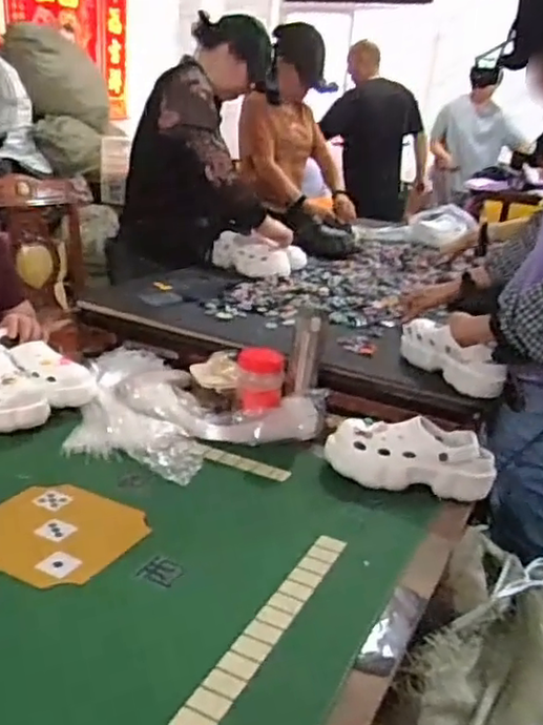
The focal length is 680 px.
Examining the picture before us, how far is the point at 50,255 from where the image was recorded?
106.66 inches

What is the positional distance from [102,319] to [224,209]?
0.701m

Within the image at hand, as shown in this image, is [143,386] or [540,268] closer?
[540,268]

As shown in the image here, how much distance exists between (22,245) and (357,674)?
2.382 m

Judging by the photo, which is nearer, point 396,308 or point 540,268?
point 540,268

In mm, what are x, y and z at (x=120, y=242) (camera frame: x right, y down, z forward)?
(-517, -408, 2339)

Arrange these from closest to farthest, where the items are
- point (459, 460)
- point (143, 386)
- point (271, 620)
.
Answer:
point (271, 620), point (459, 460), point (143, 386)

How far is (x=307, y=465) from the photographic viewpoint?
3.940ft

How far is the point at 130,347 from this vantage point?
162.4 cm

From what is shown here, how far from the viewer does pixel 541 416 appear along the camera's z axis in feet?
4.349

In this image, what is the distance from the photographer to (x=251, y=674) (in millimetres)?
709

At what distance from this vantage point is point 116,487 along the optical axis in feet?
3.567

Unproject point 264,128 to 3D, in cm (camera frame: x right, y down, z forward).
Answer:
(-3.2, -93.2, 279.5)

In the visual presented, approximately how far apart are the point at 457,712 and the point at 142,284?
1.838m

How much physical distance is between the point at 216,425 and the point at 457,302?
2.832ft

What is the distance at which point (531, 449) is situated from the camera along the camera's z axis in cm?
136.6

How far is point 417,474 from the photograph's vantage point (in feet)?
3.796

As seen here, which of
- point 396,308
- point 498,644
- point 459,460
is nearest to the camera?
point 498,644

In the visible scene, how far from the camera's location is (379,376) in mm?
1479

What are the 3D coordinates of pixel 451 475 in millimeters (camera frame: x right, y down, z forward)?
(303, 192, 1161)

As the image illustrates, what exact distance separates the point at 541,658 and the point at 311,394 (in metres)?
0.613

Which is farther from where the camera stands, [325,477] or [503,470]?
[503,470]

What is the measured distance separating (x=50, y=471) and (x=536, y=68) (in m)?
1.111
